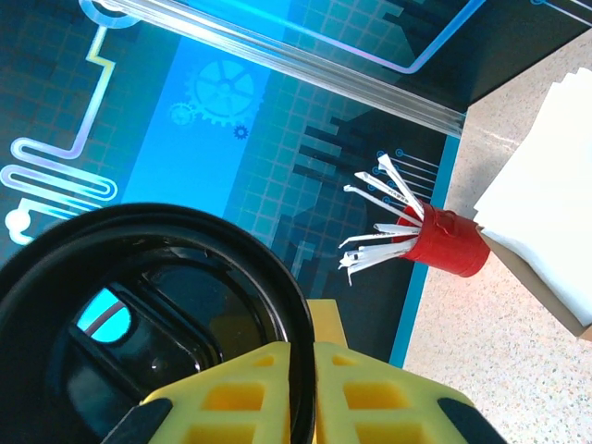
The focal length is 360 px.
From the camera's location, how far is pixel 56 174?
0.671 meters

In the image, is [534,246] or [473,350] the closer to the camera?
[534,246]

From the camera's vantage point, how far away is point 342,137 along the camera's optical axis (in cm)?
77.2

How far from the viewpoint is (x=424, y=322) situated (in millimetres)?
648

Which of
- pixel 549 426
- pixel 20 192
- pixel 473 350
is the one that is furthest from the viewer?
pixel 20 192

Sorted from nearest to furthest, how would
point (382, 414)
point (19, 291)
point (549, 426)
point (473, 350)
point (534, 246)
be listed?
point (382, 414), point (19, 291), point (549, 426), point (534, 246), point (473, 350)

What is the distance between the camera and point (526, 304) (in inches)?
17.27

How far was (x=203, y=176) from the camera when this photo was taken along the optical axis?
722 mm

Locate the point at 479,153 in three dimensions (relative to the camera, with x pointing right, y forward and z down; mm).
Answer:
(327, 645, -130)

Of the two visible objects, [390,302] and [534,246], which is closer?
[534,246]

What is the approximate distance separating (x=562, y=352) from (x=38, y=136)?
34.29 inches

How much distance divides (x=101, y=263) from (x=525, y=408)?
1.532ft

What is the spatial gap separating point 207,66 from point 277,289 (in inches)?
29.37

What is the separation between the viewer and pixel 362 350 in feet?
2.435

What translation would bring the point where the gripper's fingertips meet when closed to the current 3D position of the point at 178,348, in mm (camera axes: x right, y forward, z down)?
(-35, 11, 1)

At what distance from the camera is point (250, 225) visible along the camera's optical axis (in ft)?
2.392

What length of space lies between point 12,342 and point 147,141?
26.74 inches

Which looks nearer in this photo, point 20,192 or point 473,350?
point 473,350

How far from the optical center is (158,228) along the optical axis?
9.5 centimetres

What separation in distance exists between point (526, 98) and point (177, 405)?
0.670 metres

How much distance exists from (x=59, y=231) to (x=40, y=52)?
798 millimetres

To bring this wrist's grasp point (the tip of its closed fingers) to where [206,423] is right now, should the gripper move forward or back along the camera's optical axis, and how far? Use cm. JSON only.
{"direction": "back", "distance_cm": 3.5}

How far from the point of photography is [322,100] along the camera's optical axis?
2.528 ft

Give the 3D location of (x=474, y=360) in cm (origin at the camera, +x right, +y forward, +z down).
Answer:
(24.4, 49.4, 18.5)

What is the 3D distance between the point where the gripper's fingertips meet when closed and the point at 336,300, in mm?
665

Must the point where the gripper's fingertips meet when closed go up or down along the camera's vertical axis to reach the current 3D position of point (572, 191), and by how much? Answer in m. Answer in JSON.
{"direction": "up", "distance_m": 0.071}

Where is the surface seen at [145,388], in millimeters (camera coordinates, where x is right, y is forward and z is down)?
(-43, 102, 46)
